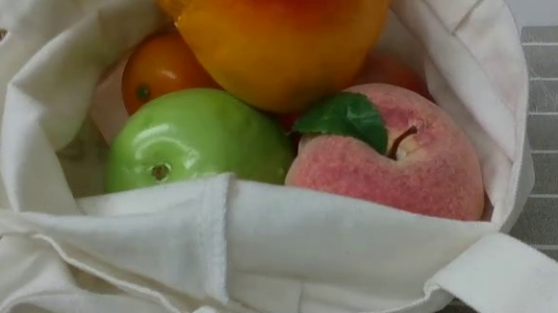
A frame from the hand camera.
**Compute the depth of the spot at column 65, row 226 in camera coordinates. Use inches. Just the number.**
11.2

**Estimate how far from the lens the bag near column 242, row 267 is. Use inches. Just the number.**
11.2

**Camera distance of the spot at column 184, row 218, in inches? Just the number.**
11.1

**At what distance from the camera does the spot at column 440, row 215 appear, in inches? Just the number.**
11.7

**What's the camera depth reading for the spot at column 257, row 163, in inches? Just the number.**
12.3

**Give me the direct distance from the bag near column 242, row 267 to the spot at column 260, row 309. Use inches. Just the number.**
0.7

**Estimate depth: the spot at column 167, row 127. Use inches. Just the number.**
12.4

